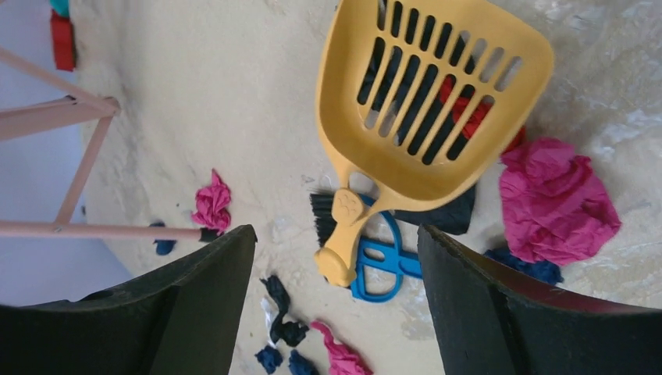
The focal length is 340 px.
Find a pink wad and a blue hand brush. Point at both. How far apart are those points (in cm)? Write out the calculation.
Pink wad: pixel (553, 200), depth: about 15.9 cm
Blue hand brush: pixel (379, 262), depth: about 28.3 cm
Offset across the image: about 8.7 cm
Depth offset = 28.3 - 15.9 = 12.4 cm
Total distance = sqrt(offset across the image^2 + depth offset^2) = sqrt(8.7^2 + 12.4^2) = 15.1 cm
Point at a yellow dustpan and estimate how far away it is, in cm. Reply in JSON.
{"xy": [425, 101], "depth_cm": 18.3}
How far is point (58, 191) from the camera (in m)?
0.631
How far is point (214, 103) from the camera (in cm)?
32.1
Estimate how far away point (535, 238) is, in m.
0.178
